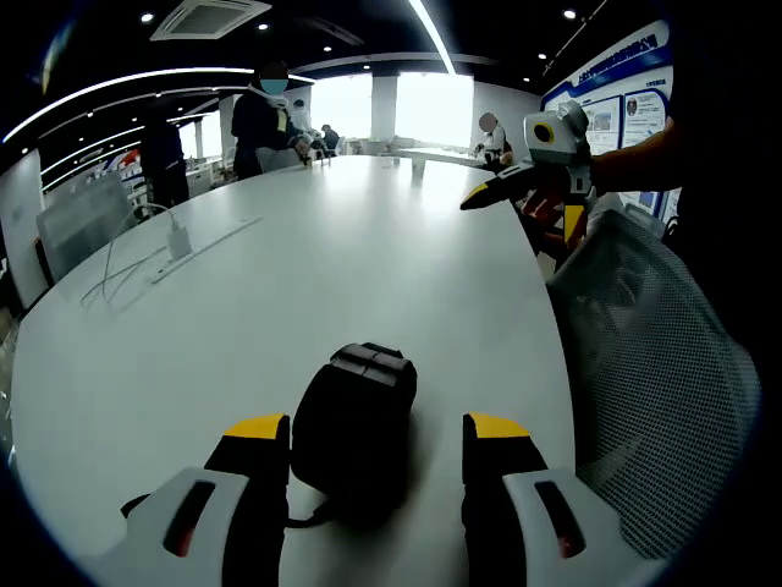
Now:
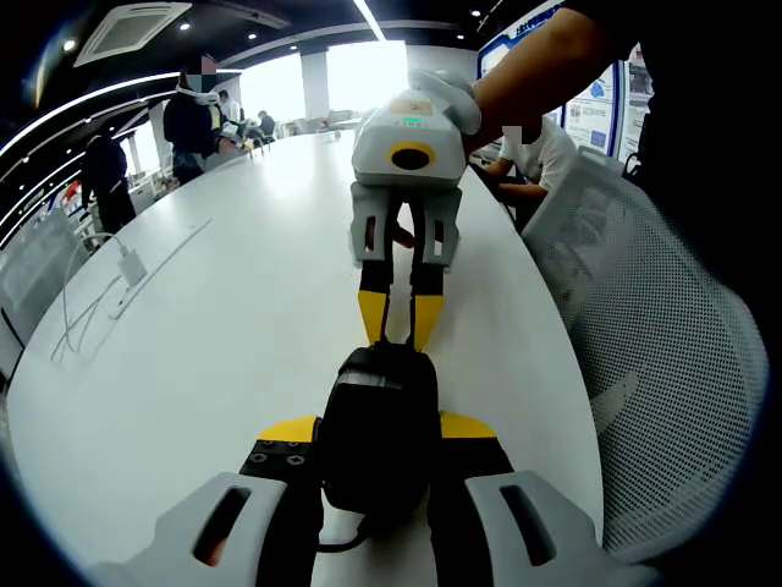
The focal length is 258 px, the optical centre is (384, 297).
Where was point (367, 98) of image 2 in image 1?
[432, 129]
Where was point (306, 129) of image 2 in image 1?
[368, 149]
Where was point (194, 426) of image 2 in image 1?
[204, 386]
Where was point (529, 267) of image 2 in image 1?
[549, 313]
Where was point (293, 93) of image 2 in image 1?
[362, 112]
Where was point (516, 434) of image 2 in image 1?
hidden
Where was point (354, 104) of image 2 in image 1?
[419, 133]
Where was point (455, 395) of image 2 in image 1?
[445, 414]
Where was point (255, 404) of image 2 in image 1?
[265, 381]
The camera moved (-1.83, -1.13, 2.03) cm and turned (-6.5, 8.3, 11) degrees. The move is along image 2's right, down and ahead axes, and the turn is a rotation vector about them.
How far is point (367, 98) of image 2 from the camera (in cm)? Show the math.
In image 1: (432, 129)
Lens distortion: too large to triangulate
Depth ~ 408.5 cm
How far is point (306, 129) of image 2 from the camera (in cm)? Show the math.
In image 1: (368, 149)
Lens distortion: too large to triangulate
Depth ~ 387.7 cm
